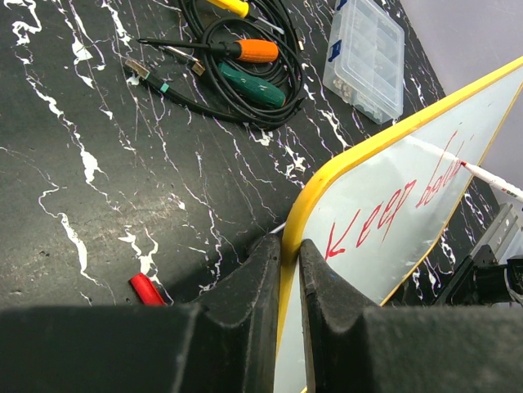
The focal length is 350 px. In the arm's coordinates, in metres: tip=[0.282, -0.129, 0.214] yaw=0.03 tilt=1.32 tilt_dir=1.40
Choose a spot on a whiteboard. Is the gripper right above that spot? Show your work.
Whiteboard: at (373, 209)
Where the gripper would land: (149, 288)
Gap right in the picture ≈ 0.058 m
Gap up in the picture ≈ 0.028 m
Picture right, in the arm's axes = (cos(yaw), sin(yaw)) = (cos(0.03), sin(0.03)) = (1.000, 0.030)
Picture up, in the arm's axes = (-sin(yaw), cos(yaw)) = (-0.030, 1.000)
Move = gap right · picture right + gap up · picture up = 0.058 · (1.000, 0.030) + 0.028 · (-0.030, 1.000) = (0.057, 0.030) m
Goal = tip + move = (0.282, -0.129) + (0.057, 0.030) = (0.339, -0.099) m
Distance to move = √(0.057² + 0.030²) = 0.064 m
Lined up (within 0.02 m)? 0.064 ≥ 0.02, so no
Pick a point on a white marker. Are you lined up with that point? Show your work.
White marker: at (498, 180)
Where the gripper would land: (149, 288)
Gap right in the picture ≈ 0.241 m
Gap up in the picture ≈ 0.097 m
Picture right, in the arm's axes = (cos(yaw), sin(yaw)) = (cos(0.03), sin(0.03)) = (1.000, 0.030)
Picture up, in the arm's axes = (-sin(yaw), cos(yaw)) = (-0.030, 1.000)
Move = gap right · picture right + gap up · picture up = 0.241 · (1.000, 0.030) + 0.097 · (-0.030, 1.000) = (0.238, 0.104) m
Goal = tip + move = (0.282, -0.129) + (0.238, 0.104) = (0.520, -0.025) m
Distance to move = √(0.238² + 0.104²) = 0.260 m
Lined up (within 0.02 m)? 0.260 ≥ 0.02, so no
